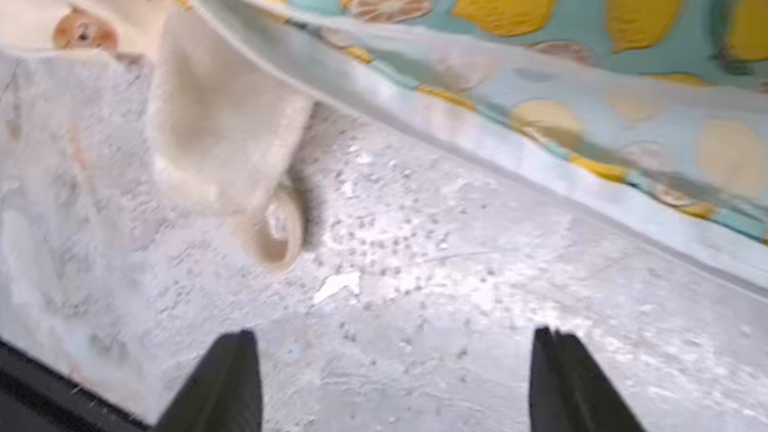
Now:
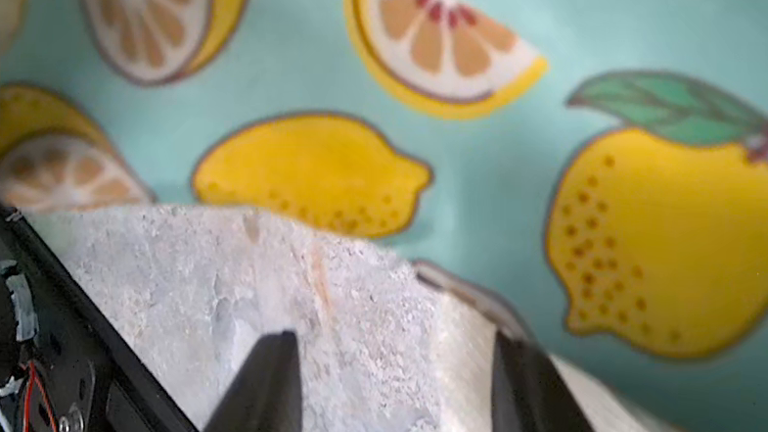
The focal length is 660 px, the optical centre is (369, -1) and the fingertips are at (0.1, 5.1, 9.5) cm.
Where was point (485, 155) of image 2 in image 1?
out of view
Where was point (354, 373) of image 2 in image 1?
[109, 214]
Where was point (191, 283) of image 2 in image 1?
out of view
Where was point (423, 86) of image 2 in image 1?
out of view
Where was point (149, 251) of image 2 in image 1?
out of view
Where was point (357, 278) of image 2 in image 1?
[107, 137]
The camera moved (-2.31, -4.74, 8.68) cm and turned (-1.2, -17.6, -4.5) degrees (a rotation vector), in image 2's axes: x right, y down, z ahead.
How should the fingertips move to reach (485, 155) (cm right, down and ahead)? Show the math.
Match in image 1: out of view, so can't triangulate
Depth: about 7.6 cm
Right of the camera = (x - centre x) * depth / focal length = (485 - 369) * 7.6 / 660 = 1.3 cm
Down from the camera = (y - centre y) * depth / focal length = (155 - (-1)) * 7.6 / 660 = 1.8 cm
Offset = (right, down, depth) - fingertips = (1.3, 1.8, 7.6) - (0.1, 5.1, 9.5) = (1.2, -3.3, -1.9) cm
Is that point where the fingertips would close? no
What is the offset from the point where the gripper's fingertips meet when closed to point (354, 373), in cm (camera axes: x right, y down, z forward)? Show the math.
Match in image 1: (109, 214)
Lens distortion: small
Without the rotation = (109, 214) rotated by (1.2, 17.6, 4.5) degrees = (311, 172)
Disparity in y = 172 - 373 = -201 px
Pixels from centre = 172 - (-1) = 173 px
Depth = (focal length * move down - pixels from centre * move ahead) / disparity = (660 * (-4.74) - 173 * 8.68) / (-201) = (-3128.4 - 1501.64) / (-201) = -4630.04 / (-201) = 23.0 cm
Right of the camera: about -0.5 cm
Down from the camera: about 12.2 cm
Offset = (right, down, depth) - fingertips = (-0.5, 12.2, 23.0) - (0.1, 5.1, 9.5) = (-0.6, 7.1, 13.5) cm
Is that point where the fingertips would close? no
